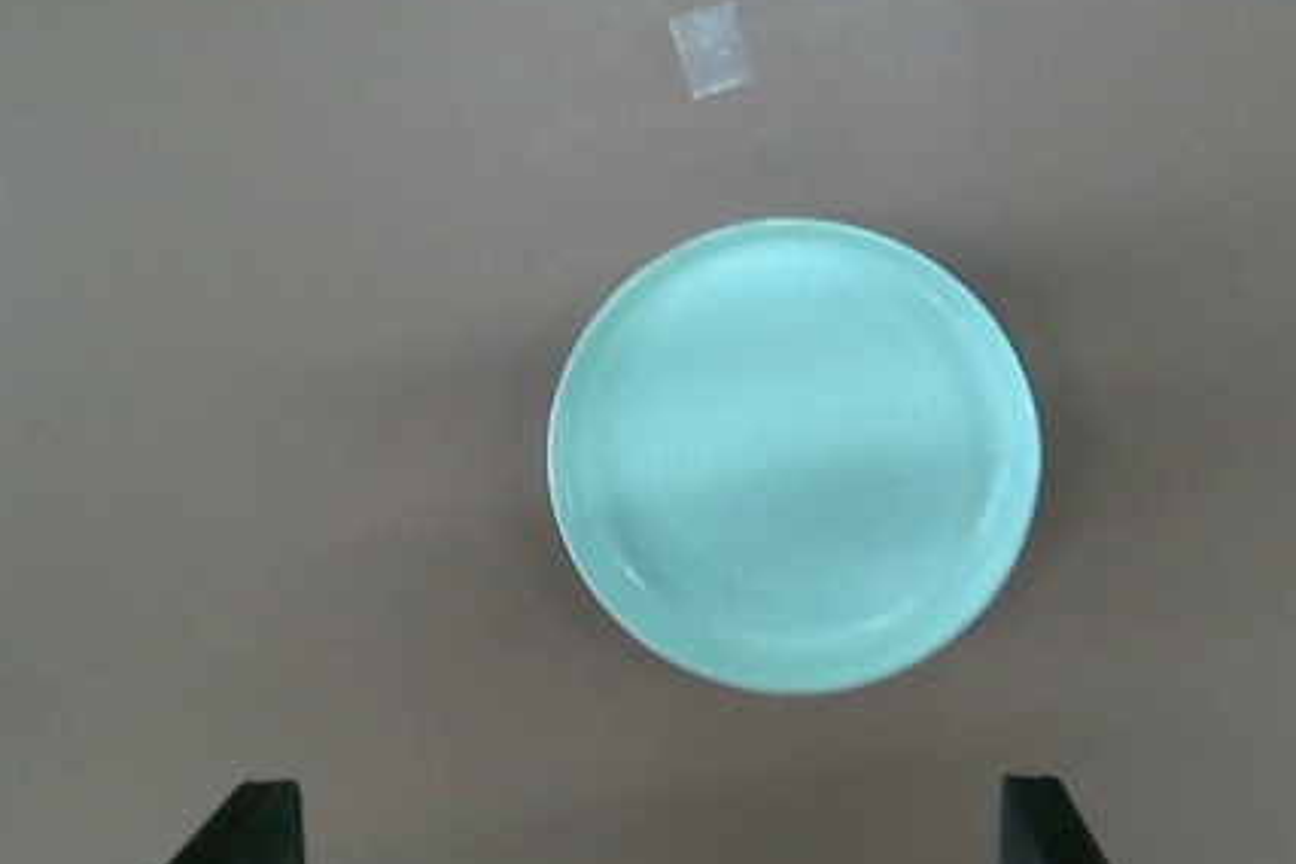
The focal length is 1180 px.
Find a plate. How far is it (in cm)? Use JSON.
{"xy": [795, 436], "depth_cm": 46.0}
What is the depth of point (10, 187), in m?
0.451
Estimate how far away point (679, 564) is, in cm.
47.0
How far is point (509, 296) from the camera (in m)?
0.454
